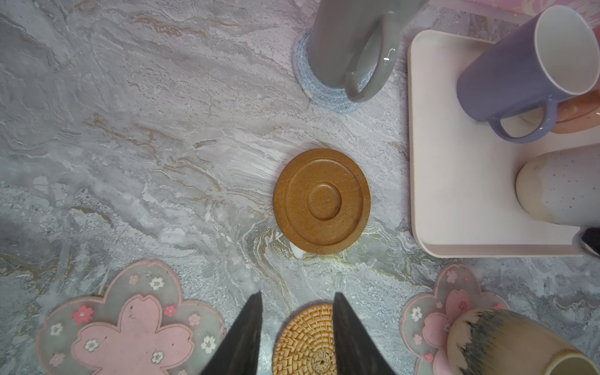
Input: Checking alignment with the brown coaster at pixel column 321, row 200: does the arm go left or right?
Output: Right, as far as I can tell.
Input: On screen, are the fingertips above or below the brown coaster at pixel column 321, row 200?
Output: In the camera image, the fingertips are below the brown coaster at pixel column 321, row 200.
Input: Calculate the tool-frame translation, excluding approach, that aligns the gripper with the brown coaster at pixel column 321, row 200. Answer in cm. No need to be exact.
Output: Go 3 centimeters to the right and 3 centimeters down.
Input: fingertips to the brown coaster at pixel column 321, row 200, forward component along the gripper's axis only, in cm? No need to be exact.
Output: Roughly 14 centimeters.
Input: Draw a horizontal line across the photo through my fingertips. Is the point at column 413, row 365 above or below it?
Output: In the photo, the point at column 413, row 365 is below the fingertips.
